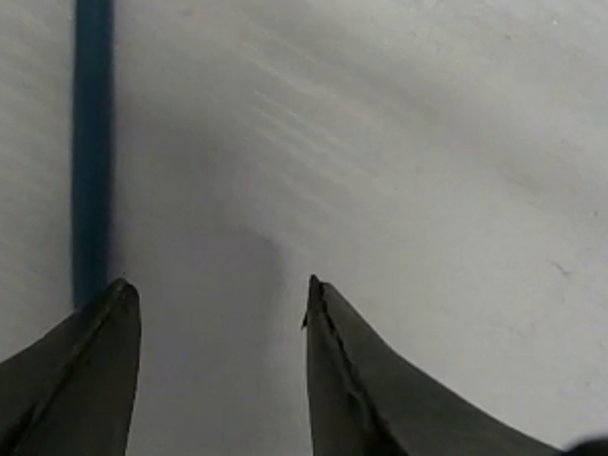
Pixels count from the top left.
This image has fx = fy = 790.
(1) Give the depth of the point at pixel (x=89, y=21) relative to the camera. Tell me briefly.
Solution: Close to 14.9 centimeters.
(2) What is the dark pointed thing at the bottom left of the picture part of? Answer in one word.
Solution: Gripper
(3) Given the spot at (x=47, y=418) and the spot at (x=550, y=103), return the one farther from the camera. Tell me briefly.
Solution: The spot at (x=550, y=103) lies farther out.
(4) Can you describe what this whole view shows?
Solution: Two dark gripper fingers reach in from the bottom of the picture over a pale greyish-white surface with faint streaks and small marks. A long, narrow dark blue strip runs down the left side from the top edge to the left finger. Soft shadows fall across the surface, and most of it is otherwise empty.
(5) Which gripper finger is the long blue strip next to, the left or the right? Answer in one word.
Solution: Left
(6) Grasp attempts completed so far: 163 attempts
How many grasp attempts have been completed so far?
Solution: So far, 163 grasp attempts have been completed.
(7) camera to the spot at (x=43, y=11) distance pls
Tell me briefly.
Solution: That's 14.9 centimeters.
